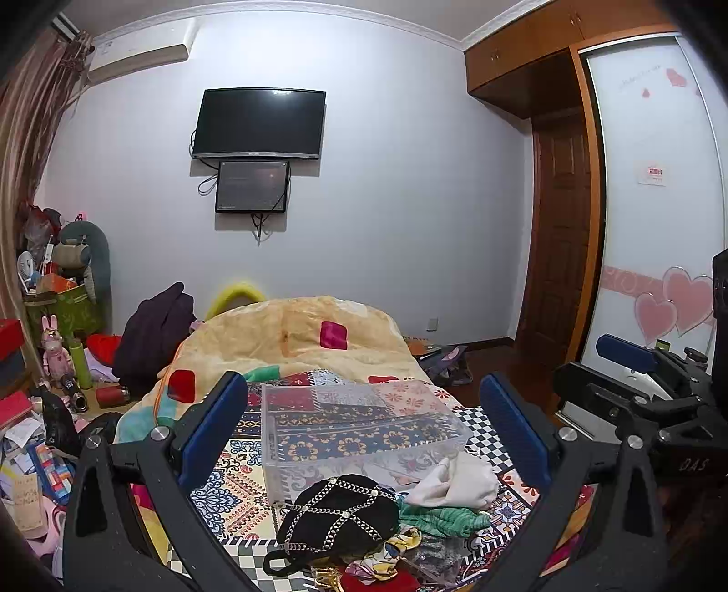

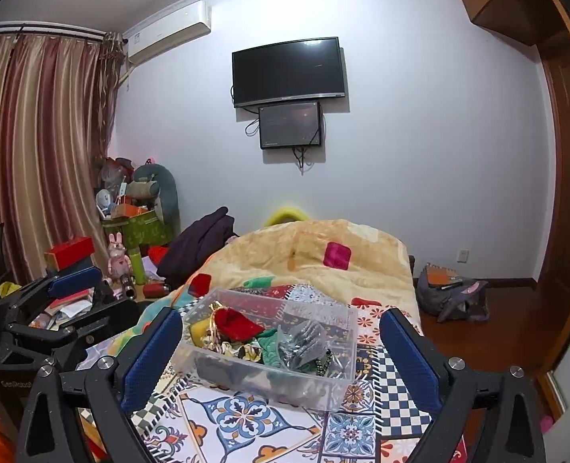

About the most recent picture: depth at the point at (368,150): 1.43 m.
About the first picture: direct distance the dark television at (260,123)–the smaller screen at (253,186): 0.37 m.
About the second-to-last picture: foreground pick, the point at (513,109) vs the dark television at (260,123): The dark television at (260,123).
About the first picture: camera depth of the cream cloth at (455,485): 0.23 m.
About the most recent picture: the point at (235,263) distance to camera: 0.87 m.
